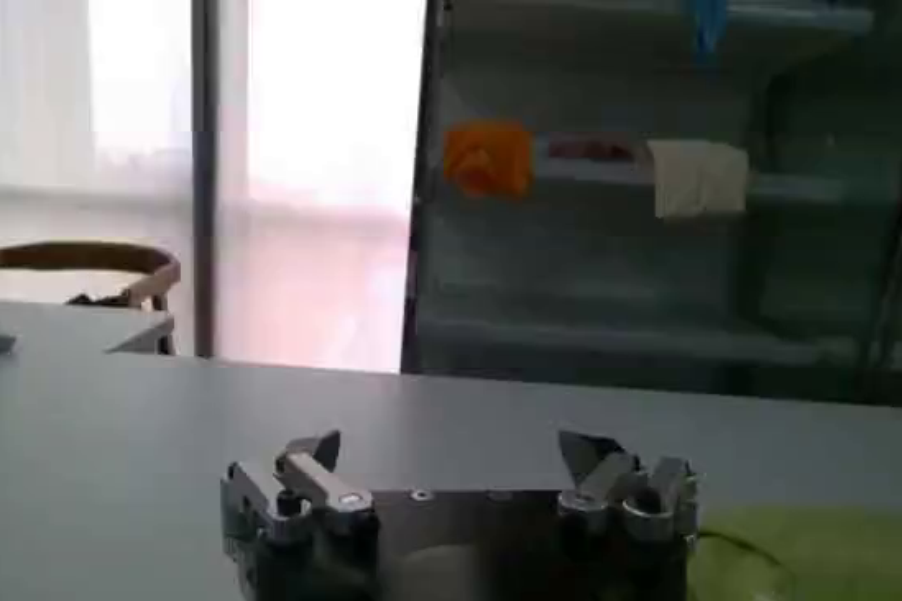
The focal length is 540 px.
How wide does the cloth seen at (700,166) measure? I need it in metres. Use a full sentence.
From the image, the width of the cloth seen at (700,166) is estimated at 0.197 meters.

